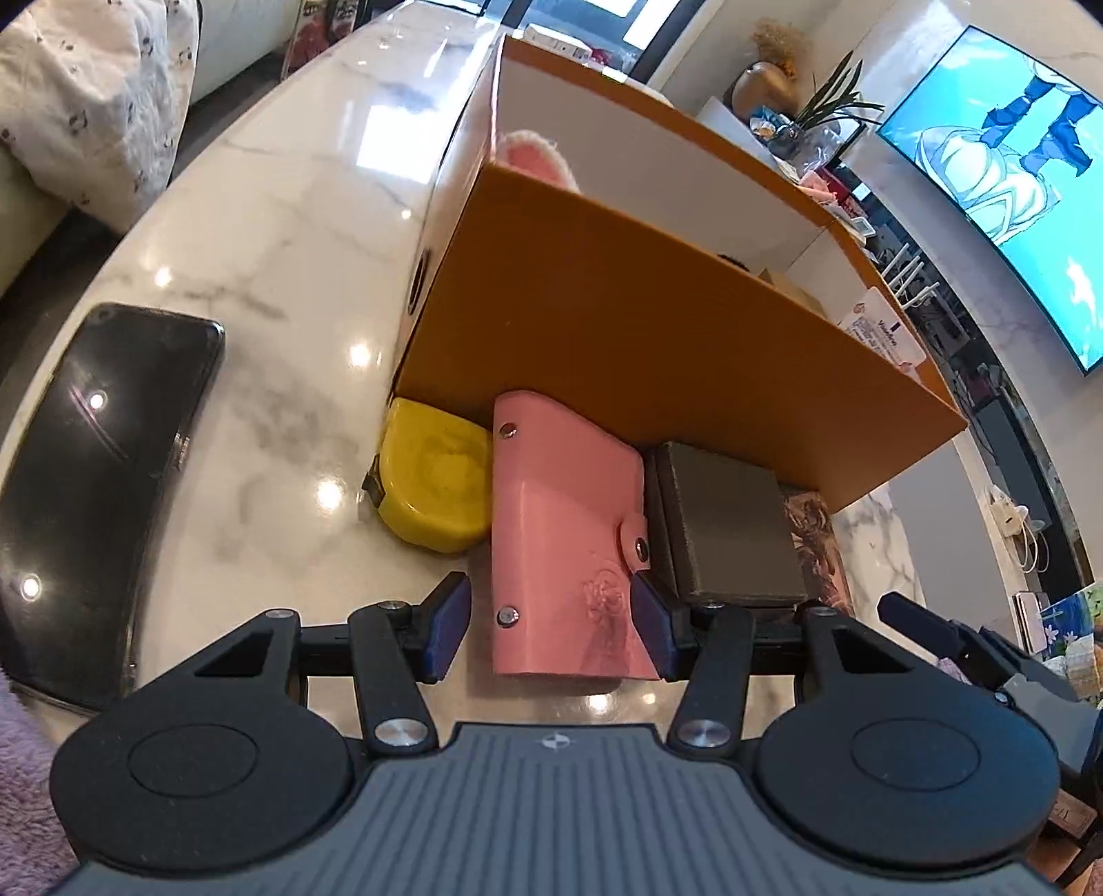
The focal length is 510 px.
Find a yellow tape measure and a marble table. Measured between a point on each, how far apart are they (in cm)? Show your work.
Yellow tape measure: pixel (431, 486), depth: about 17.4 cm
Marble table: pixel (276, 228), depth: about 22.5 cm
Offset across the image: about 17.1 cm
Depth offset = 22.5 - 17.4 = 5.1 cm
Straight-line distance = sqrt(offset across the image^2 + depth offset^2) = sqrt(17.1^2 + 5.1^2) = 17.8 cm
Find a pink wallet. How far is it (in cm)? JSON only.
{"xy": [566, 545], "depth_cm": 17.2}
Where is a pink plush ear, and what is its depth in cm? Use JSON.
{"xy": [535, 156], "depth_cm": 17.8}
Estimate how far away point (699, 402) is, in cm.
20.2
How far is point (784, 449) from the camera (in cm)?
23.7
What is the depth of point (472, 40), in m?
0.57
